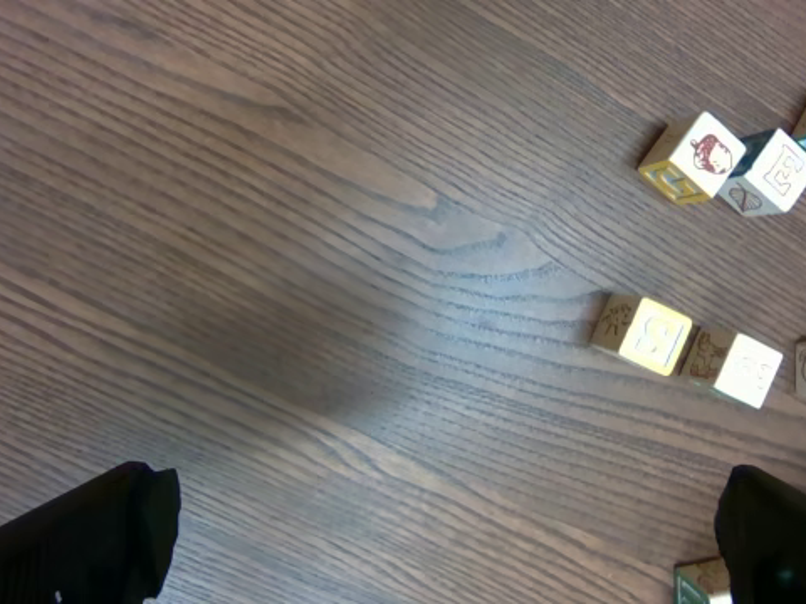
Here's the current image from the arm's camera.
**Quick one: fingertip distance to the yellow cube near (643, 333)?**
7.7 in

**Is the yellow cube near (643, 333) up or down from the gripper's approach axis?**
down

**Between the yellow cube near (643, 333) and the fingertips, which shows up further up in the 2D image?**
the yellow cube near (643, 333)

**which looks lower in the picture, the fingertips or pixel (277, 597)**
pixel (277, 597)

